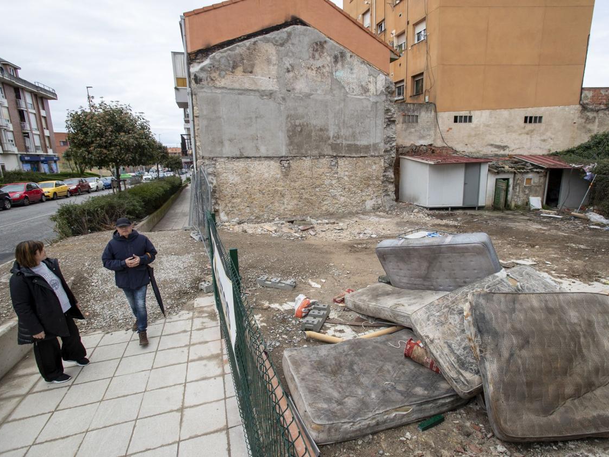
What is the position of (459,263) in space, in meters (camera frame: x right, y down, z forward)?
(2.02, 0.45, 4.04)

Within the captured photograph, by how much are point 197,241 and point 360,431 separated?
263 inches

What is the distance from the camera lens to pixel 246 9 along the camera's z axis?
10479 mm

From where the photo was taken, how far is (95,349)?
3969 mm

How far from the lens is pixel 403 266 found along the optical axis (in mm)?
4544

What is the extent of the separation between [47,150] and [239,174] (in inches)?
1865

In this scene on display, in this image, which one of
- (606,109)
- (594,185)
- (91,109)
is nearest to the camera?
(91,109)

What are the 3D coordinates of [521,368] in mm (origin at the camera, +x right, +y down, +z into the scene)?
(1736, 1119, 2460)

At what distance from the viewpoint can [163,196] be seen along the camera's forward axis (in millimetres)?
16230

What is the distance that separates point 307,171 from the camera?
40.3 feet

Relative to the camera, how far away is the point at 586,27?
50.0ft

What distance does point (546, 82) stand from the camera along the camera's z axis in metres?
15.6

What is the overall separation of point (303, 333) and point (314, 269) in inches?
102

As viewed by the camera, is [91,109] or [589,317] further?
[91,109]

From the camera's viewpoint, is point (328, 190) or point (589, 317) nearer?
point (589, 317)

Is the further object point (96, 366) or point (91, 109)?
point (91, 109)

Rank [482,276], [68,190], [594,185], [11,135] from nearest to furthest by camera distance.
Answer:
[482,276]
[594,185]
[68,190]
[11,135]

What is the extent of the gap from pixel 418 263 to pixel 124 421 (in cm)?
376

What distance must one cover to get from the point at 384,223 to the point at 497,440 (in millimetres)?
9315

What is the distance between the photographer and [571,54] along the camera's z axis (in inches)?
609

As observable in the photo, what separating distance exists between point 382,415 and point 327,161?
1086 cm

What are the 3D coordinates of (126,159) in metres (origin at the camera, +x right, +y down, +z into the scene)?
(-6.25, -2.42, 11.21)

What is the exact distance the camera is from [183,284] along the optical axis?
5768 mm
